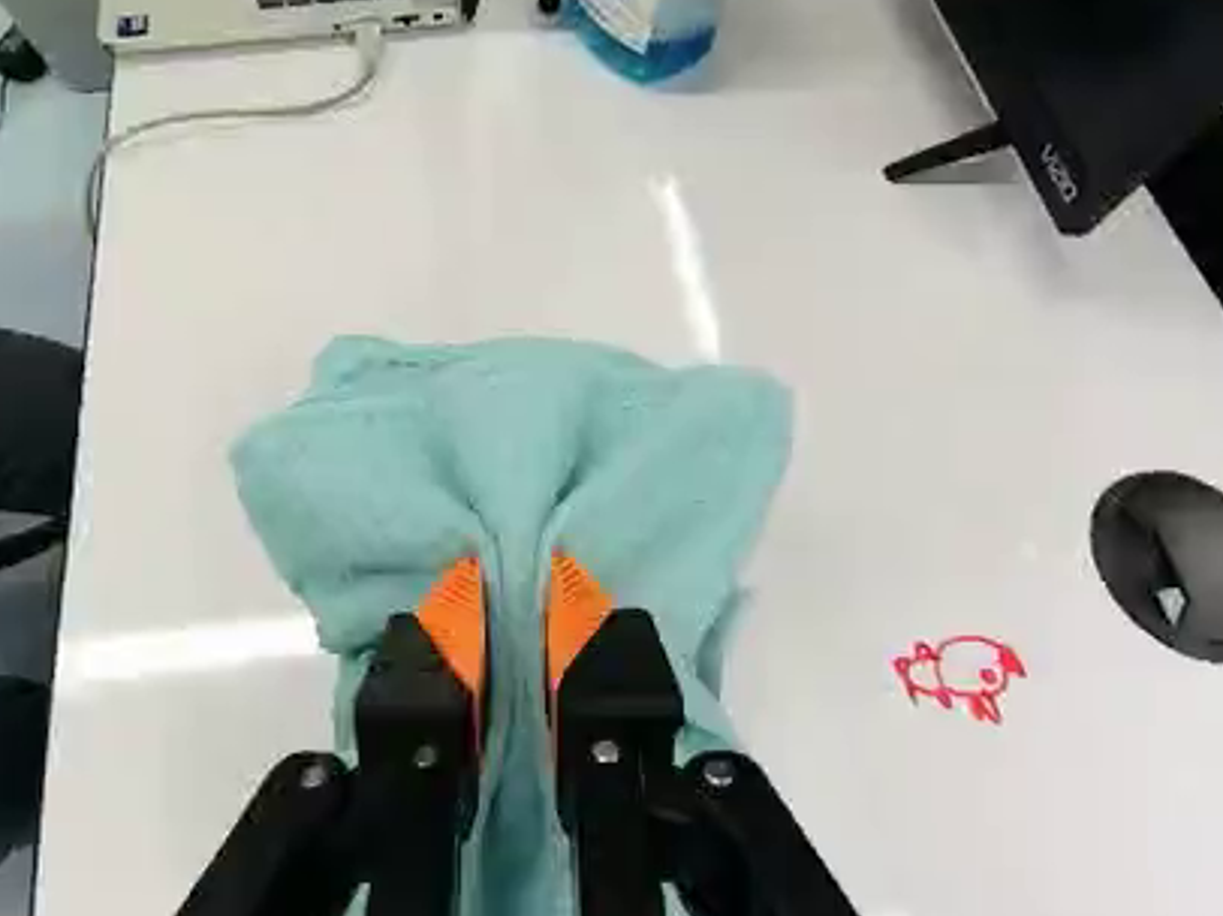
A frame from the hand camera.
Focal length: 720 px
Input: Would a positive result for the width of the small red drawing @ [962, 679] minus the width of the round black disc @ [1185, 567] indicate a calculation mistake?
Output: yes
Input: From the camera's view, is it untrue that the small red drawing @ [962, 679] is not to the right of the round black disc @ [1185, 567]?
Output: no
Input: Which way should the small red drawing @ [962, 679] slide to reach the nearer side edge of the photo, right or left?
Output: right
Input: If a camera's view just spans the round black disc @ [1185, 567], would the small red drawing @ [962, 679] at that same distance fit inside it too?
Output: yes
